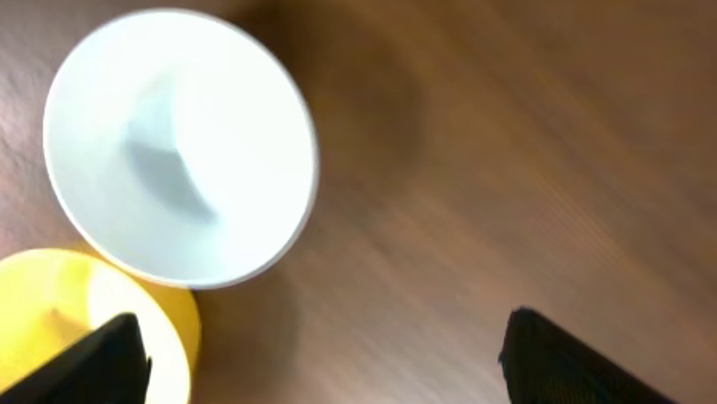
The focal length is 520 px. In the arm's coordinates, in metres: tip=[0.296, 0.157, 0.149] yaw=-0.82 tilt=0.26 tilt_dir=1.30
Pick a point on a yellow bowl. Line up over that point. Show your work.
Yellow bowl: at (48, 295)
Going straight down, the gripper lands at: (375, 150)
Error right in the image ≈ -0.179 m
Error up in the image ≈ -0.090 m
Image right, in the arm's axes = (cos(yaw), sin(yaw)) = (cos(-0.82), sin(-0.82)) = (0.682, -0.731)
Image up, in the arm's axes = (-sin(yaw), cos(yaw)) = (0.731, 0.682)
Move = error right × image right + error up × image up = -0.179 × (0.682, -0.731) + (-0.090) × (0.731, 0.682) = (-0.188, 0.069) m
Target = tip + move = (0.296, 0.157) + (-0.188, 0.069) = (0.108, 0.226) m
Distance to move = √((-0.188)² + 0.069²) = 0.200 m
Lined up before the move (within 0.02 m)? 0.200 ≥ 0.02, so no
